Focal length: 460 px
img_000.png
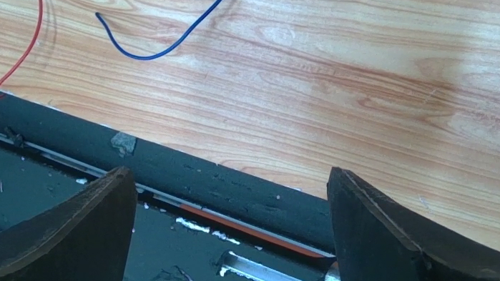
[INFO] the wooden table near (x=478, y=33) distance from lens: 19.4 cm.
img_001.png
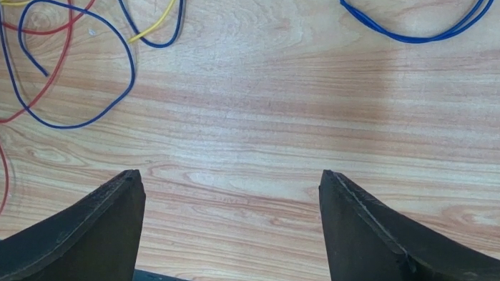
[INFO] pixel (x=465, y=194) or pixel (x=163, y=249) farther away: Pixel (x=163, y=249).
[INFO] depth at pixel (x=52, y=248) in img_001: 8.3 cm.
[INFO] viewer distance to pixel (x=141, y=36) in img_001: 27.4 cm.
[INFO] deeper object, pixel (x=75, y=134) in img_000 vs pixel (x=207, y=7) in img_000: Pixel (x=75, y=134) in img_000.
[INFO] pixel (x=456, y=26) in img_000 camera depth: 19.6 cm.
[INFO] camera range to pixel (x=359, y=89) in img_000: 21.6 cm.
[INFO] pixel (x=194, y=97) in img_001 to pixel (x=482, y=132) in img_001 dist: 15.9 cm.
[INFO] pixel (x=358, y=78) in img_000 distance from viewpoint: 21.5 cm.
